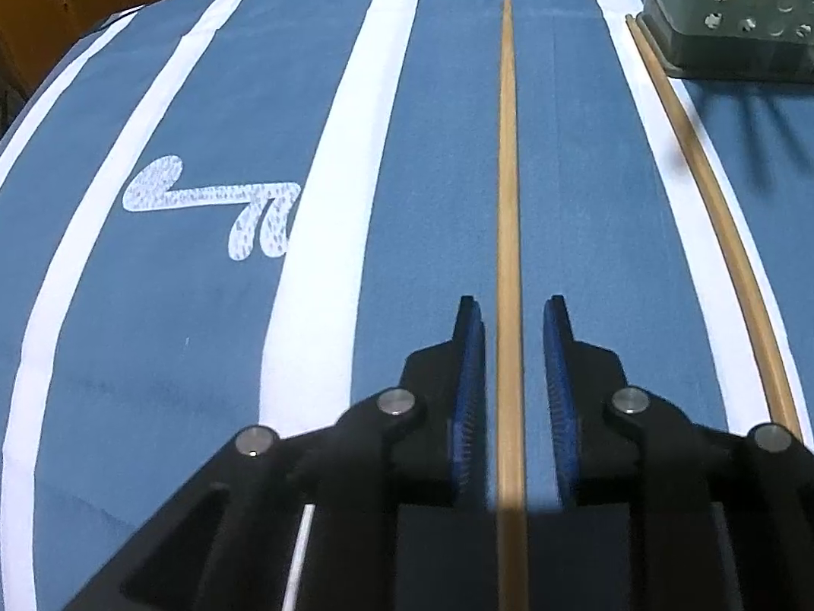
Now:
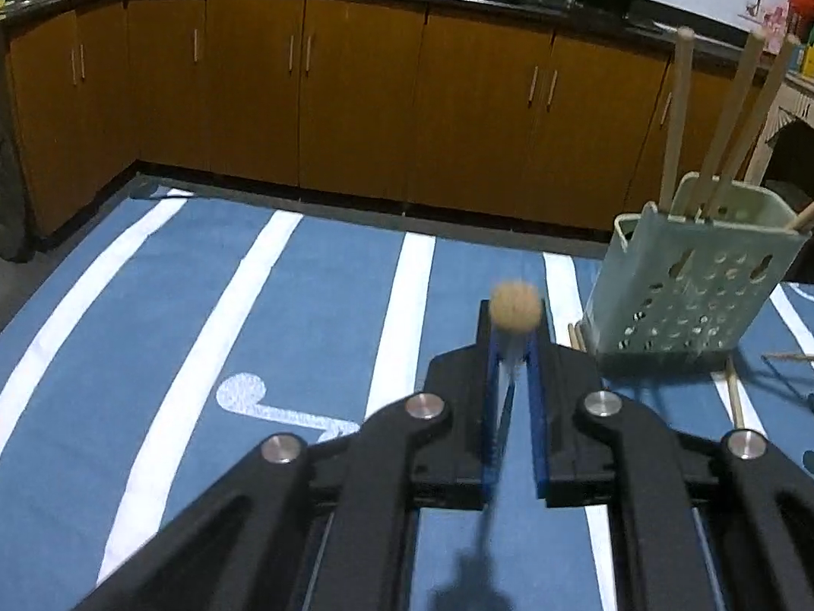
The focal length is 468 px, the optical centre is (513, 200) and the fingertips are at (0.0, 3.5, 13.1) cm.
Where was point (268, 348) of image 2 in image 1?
[194, 121]
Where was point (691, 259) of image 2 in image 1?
out of view
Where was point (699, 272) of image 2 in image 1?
out of view
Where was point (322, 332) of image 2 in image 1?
[266, 83]
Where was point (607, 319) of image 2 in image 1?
out of view
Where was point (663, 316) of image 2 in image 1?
out of view
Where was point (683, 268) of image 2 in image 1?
out of view
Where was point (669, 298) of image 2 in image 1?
out of view
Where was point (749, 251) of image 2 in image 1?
out of view
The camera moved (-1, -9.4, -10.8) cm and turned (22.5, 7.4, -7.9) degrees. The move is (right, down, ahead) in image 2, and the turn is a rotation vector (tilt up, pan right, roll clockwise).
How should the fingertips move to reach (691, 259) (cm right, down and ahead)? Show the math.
Same point in image 1: out of view, so can't triangulate
Depth by eye ≈ 27.8 cm
Right of the camera ≈ 11.2 cm
Down from the camera ≈ 3.7 cm
Offset = (right, down, depth) − fingertips = (11.2, 3.7, 27.8) − (0.0, 3.5, 13.1) = (11.2, 0.2, 14.7) cm
Is that point where the fingertips would close? no
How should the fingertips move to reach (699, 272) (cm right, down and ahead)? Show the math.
Same point in image 1: out of view, so can't triangulate
Depth by eye ≈ 28.6 cm
Right of the camera ≈ 12.2 cm
Down from the camera ≈ 4.7 cm
Offset = (right, down, depth) − fingertips = (12.2, 4.7, 28.6) − (0.0, 3.5, 13.1) = (12.2, 1.2, 15.5) cm
Is that point where the fingertips would close? no
